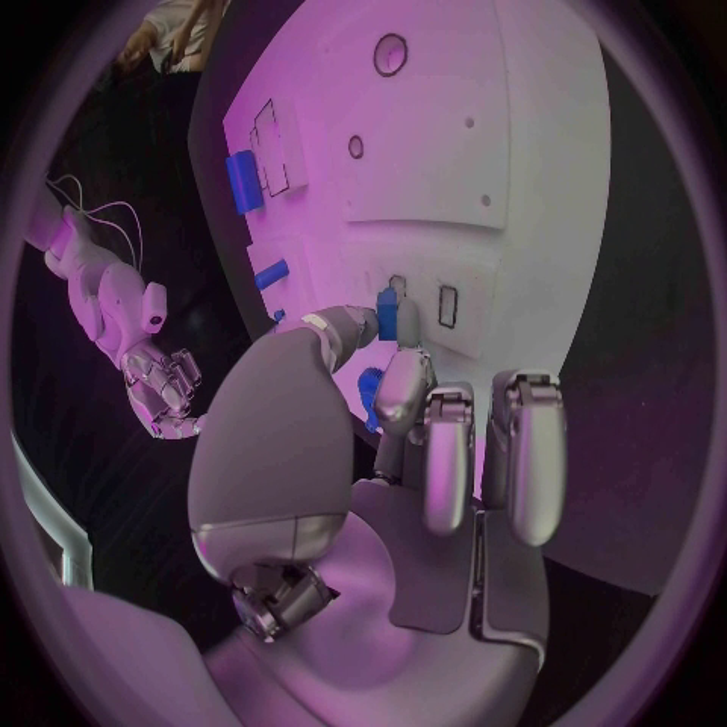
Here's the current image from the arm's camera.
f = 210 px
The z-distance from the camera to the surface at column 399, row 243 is 5.1 in.
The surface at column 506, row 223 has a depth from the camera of 3.2 in.
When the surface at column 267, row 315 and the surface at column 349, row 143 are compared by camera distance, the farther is the surface at column 267, row 315.
